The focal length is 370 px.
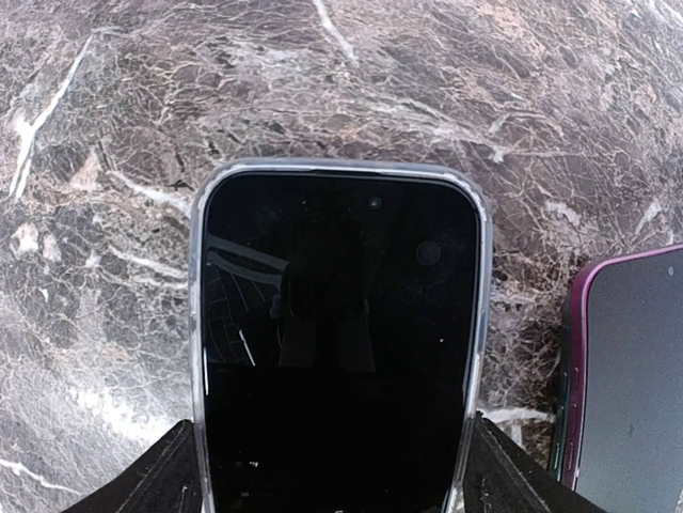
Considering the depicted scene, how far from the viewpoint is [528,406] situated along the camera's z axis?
0.341 feet

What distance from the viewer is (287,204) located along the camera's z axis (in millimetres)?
90

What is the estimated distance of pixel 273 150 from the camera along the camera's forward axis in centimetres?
10.6

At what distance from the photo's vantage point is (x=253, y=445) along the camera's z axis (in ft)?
0.291

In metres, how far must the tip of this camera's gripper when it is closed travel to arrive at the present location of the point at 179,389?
0.049

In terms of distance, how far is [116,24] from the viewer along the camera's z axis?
0.351 feet

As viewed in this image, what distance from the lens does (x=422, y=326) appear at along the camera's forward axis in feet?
0.298

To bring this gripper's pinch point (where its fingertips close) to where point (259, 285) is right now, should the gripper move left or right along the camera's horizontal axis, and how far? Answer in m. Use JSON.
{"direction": "left", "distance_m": 0.018}

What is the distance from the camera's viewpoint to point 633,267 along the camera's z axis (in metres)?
0.086

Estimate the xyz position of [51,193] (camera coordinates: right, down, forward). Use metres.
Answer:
(-0.100, -0.023, 0.103)

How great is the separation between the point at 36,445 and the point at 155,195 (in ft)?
0.364

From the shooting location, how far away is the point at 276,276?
0.090m

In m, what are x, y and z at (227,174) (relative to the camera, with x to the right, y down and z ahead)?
(-0.026, -0.021, 0.089)

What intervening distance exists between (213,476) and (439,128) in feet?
0.409

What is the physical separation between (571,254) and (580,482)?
77mm

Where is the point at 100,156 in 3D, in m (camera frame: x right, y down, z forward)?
(-0.078, -0.034, 0.104)

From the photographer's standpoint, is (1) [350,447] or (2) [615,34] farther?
(2) [615,34]

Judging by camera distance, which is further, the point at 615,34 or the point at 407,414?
the point at 615,34

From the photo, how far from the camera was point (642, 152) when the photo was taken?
11.0cm

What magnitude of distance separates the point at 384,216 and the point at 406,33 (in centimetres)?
7.1

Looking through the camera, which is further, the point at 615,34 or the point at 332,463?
the point at 615,34

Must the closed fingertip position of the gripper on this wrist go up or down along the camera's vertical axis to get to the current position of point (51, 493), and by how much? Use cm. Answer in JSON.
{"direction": "down", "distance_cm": 4.4}

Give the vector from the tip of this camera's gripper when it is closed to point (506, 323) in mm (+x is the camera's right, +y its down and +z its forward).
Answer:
(55, -31, 11)

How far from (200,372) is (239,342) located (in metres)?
0.014

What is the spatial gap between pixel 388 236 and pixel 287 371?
43mm
